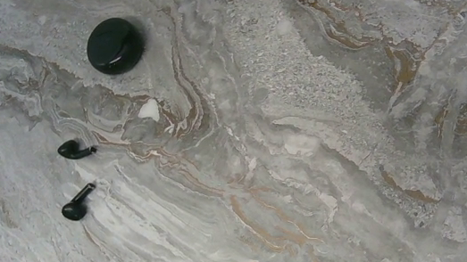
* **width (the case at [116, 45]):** 4.8 cm
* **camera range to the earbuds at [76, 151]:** 29.7 cm
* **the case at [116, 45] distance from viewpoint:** 28.5 cm
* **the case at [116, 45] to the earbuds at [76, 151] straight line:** 9.6 cm
